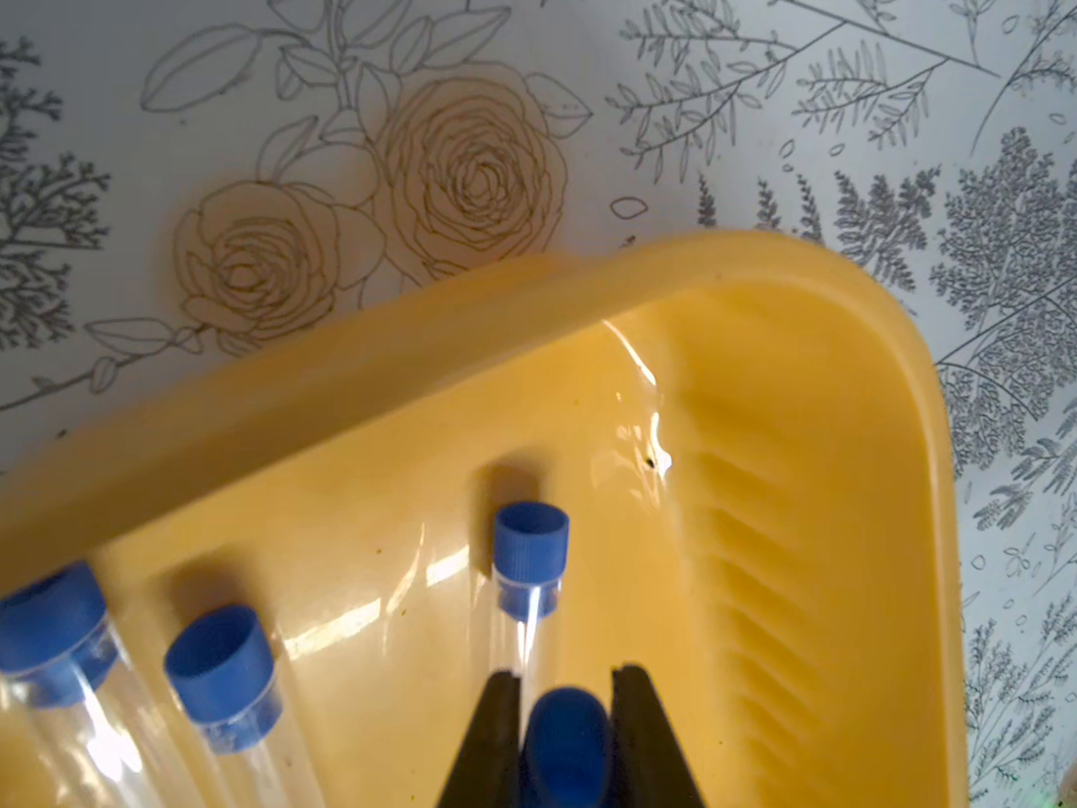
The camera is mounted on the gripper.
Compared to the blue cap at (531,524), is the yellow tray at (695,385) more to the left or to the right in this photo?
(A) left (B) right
B
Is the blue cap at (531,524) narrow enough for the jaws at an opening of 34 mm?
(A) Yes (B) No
A
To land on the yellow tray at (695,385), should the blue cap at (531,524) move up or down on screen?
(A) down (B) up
B
